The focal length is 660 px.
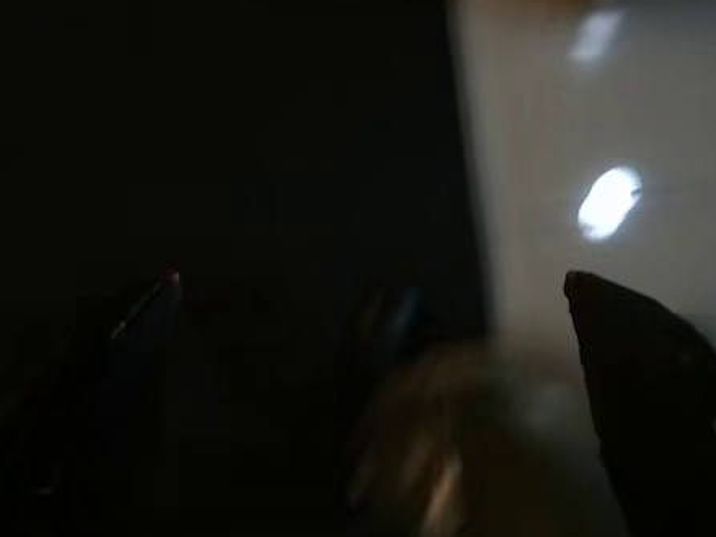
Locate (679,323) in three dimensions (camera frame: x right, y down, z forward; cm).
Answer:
(4.6, 0.8, 9.4)

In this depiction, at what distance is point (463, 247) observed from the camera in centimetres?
64.5

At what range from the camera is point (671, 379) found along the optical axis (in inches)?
3.39

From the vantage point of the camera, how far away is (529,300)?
2.140ft

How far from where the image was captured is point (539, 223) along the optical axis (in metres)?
0.65

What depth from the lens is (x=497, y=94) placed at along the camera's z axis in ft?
2.07

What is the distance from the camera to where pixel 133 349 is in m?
0.09

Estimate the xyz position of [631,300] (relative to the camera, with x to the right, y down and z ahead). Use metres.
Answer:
(0.042, 0.005, 0.102)

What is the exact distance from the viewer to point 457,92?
2.089 feet

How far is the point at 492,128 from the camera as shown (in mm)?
635

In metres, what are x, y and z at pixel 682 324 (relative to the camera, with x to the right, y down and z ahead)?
(0.046, 0.008, 0.094)

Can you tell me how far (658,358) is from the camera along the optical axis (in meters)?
0.09
